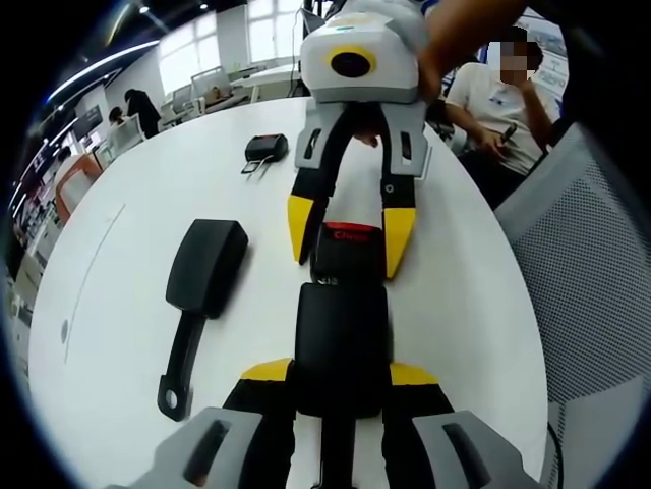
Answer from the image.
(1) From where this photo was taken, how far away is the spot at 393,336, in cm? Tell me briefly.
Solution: The distance from the camera to the spot at 393,336 is 12.9 centimetres.
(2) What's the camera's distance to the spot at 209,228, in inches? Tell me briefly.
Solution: The estimated depth of the spot at 209,228 from the camera is 5.7 inches.
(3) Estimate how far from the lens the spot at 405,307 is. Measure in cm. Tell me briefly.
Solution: In this image, the depth of the spot at 405,307 is roughly 14.0 centimetres.
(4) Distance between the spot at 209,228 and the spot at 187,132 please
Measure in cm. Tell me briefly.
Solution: The spot at 209,228 and the spot at 187,132 are 49.2 centimetres apart.
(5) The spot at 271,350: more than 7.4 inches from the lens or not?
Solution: no
